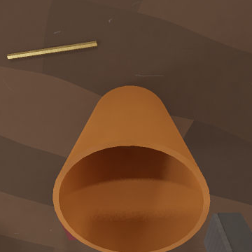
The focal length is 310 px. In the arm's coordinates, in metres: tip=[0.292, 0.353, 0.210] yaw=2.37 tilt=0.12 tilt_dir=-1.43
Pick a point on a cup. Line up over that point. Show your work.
Cup: at (131, 179)
Where the gripper would land: (111, 103)
Offset right in the image ≈ 0.015 m
Offset up in the image ≈ -0.043 m
Image right, in the arm's axes = (cos(yaw), sin(yaw)) = (cos(2.37), sin(2.37)) = (-0.717, 0.697)
Image up, in the arm's axes = (-sin(yaw), cos(yaw)) = (-0.697, -0.717)
Move = offset right * image right + offset up * image up = 0.015 * (-0.717, 0.697) + (-0.043) * (-0.697, -0.717) = (0.019, 0.041) m
Goal = tip + move = (0.292, 0.353) + (0.019, 0.041) = (0.311, 0.394) m
Length of the move = sqrt(0.019^2 + 0.041^2) = 0.045 m
Lined up to begin with (within 0.02 m)? 0.045 >= 0.02, so no
